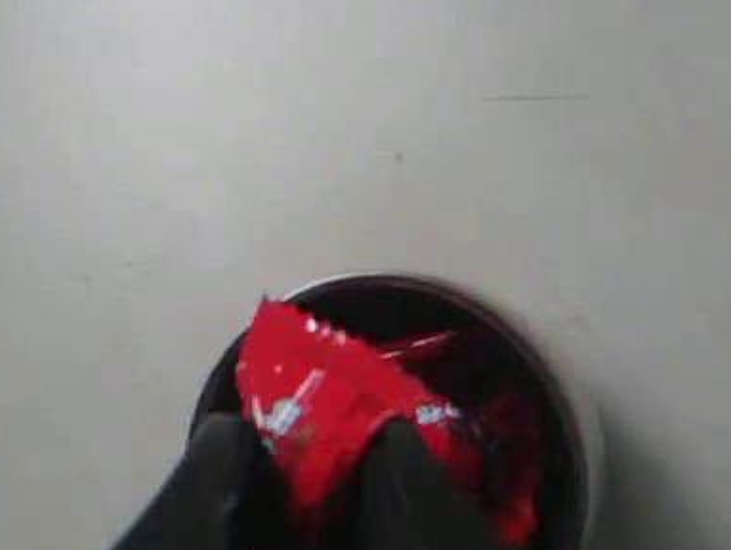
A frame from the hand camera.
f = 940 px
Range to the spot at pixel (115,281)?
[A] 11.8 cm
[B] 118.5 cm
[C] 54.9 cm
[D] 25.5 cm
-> D
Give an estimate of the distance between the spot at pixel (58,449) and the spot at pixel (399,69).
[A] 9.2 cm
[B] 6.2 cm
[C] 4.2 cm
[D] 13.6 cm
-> D
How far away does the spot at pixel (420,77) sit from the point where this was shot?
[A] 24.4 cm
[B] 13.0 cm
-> A
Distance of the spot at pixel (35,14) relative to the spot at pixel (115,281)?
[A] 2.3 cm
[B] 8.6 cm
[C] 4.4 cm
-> B
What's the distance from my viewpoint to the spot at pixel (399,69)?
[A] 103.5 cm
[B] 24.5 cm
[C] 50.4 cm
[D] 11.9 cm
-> B
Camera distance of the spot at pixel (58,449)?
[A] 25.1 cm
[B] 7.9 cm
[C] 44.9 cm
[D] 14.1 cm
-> A
